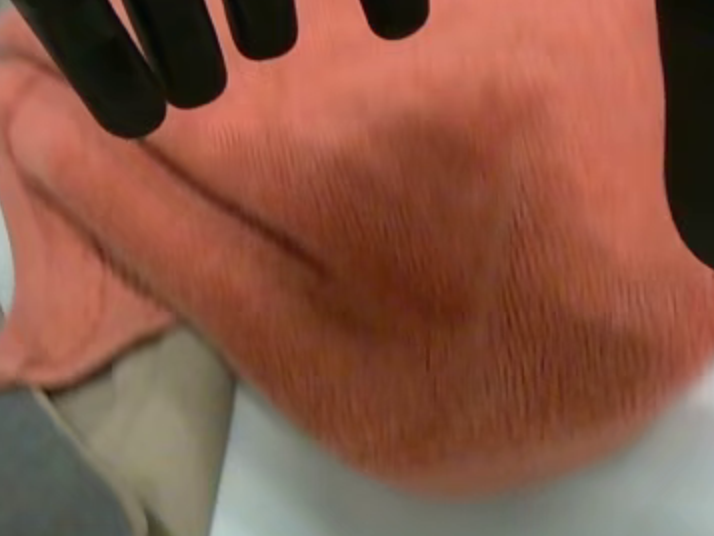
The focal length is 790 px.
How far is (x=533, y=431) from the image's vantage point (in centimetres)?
17.7

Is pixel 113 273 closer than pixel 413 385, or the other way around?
pixel 413 385

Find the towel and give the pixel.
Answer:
(489, 237)

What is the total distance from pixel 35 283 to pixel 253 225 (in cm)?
13.3

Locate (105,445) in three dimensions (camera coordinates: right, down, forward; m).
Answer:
(-0.080, 0.056, 0.252)

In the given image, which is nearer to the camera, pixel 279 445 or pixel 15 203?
pixel 279 445

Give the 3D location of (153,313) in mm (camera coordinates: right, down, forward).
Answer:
(-71, 16, 278)

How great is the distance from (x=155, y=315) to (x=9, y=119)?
0.122 m

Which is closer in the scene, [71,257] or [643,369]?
[643,369]

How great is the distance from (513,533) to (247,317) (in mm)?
101

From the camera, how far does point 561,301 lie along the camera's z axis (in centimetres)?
18.5

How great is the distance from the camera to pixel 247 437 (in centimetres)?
23.5

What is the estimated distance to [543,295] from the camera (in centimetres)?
18.7

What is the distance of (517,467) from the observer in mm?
177

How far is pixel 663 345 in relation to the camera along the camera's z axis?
17.0 centimetres

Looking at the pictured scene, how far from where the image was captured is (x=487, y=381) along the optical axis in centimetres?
18.8

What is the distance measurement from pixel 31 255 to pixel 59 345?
0.055 meters

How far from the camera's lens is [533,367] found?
0.183 m
